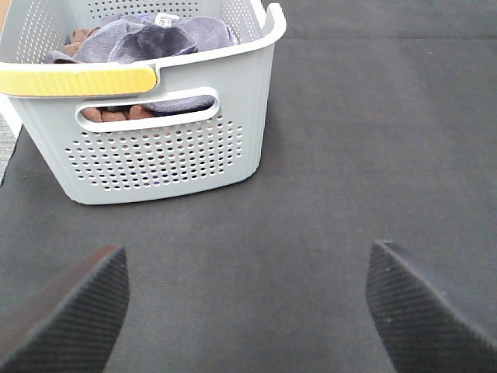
**Is the target, the grey perforated basket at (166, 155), left or right of where the fingers are? Tell me briefly.**
left

**Compute the left/right, up/down and forward/back components of the move to the towel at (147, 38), in the hand frame. Reply in plain English.**
To get to the towel: 0.117 m left, 0.055 m up and 0.405 m forward.

**tool tip to the yellow grip, in tool frame
Tell me briefly.**
That's 0.127 m left, 0.032 m up and 0.195 m forward.

**Checking: how far is the grey perforated basket from my camera right now? Tell me briefly.**
Its depth is about 0.382 m.

